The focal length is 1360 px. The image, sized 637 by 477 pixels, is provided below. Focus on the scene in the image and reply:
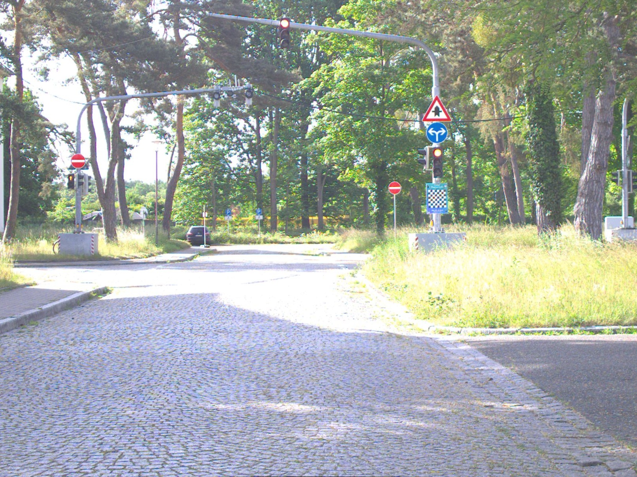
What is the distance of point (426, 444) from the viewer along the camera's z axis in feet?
31.1

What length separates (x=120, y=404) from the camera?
11194 millimetres

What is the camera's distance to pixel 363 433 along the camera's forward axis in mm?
9687

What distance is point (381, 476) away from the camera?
325 inches

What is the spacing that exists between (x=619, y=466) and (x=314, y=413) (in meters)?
2.77

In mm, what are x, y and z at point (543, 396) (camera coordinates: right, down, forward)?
(2003, 1402, 12154)

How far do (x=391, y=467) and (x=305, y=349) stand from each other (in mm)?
7180

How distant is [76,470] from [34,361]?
22.1ft

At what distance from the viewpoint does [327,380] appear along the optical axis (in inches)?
509

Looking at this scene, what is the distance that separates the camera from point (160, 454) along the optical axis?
886 cm

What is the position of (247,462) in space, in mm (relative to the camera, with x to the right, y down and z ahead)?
(-442, 1394, 8511)

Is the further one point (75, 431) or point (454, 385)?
point (454, 385)

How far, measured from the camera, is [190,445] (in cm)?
912

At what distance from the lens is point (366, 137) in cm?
6945

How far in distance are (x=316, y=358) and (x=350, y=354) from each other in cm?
62

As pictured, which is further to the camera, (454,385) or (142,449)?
(454,385)

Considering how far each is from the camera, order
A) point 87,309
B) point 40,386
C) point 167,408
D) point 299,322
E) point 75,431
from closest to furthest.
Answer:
point 75,431, point 167,408, point 40,386, point 299,322, point 87,309

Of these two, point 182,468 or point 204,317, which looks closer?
point 182,468

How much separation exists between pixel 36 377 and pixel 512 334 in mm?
7667

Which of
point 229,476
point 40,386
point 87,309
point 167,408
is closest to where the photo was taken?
point 229,476

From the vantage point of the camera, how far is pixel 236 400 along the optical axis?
1146 centimetres

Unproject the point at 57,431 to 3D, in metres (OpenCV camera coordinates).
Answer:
(-1.88, 1.38, 9.80)

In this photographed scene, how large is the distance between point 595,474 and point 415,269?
812 inches
